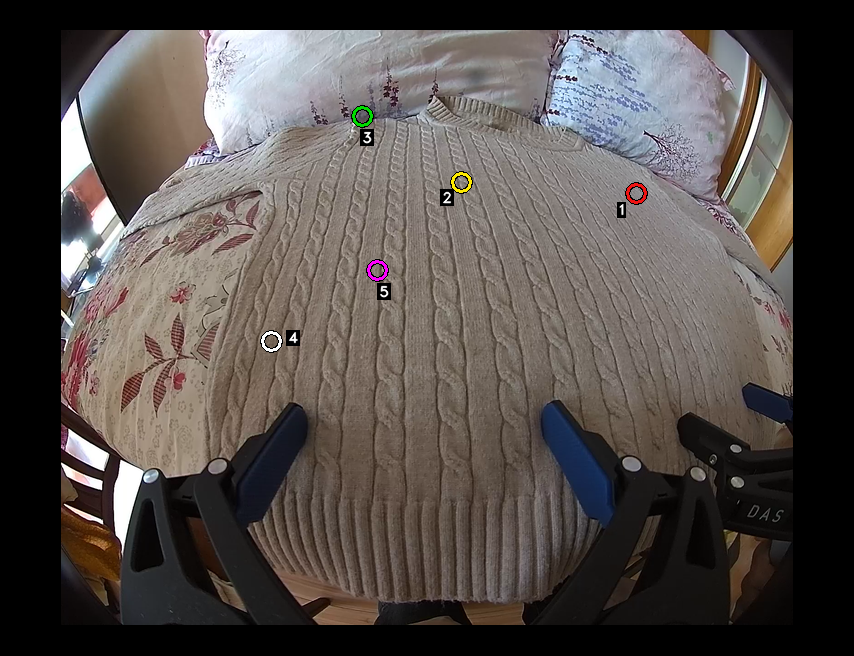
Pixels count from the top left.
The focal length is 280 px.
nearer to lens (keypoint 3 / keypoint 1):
Keypoint 1
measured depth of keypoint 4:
13 cm
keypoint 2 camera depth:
20 cm
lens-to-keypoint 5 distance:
15 cm
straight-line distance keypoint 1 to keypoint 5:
31 cm
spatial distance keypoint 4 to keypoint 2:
18 cm
